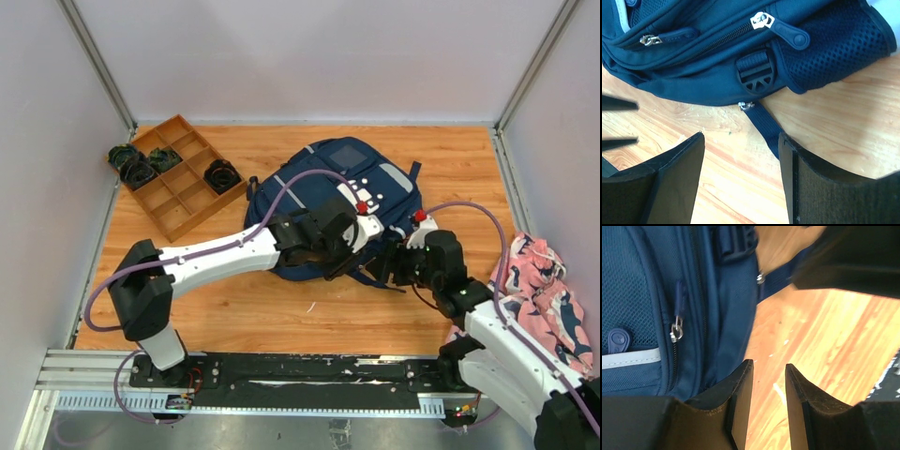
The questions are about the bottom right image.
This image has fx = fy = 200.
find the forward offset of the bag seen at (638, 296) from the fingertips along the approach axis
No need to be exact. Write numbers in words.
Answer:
Twenty millimetres
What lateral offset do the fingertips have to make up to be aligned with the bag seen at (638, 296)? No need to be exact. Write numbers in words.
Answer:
Left: eighty-four millimetres
